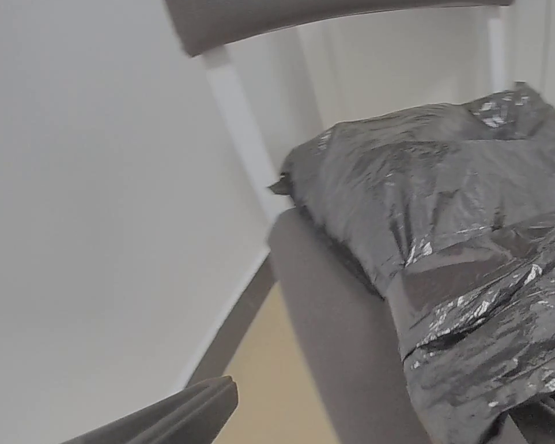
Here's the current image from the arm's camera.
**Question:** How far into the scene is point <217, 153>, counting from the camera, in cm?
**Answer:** 66.4 centimeters

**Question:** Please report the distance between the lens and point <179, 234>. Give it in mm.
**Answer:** 609 millimeters

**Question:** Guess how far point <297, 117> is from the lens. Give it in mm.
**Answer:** 677 millimeters

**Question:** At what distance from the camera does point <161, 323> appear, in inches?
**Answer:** 22.8 inches

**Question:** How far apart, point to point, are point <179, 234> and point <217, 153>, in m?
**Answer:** 0.190 meters

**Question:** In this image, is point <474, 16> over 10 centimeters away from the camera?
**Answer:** yep

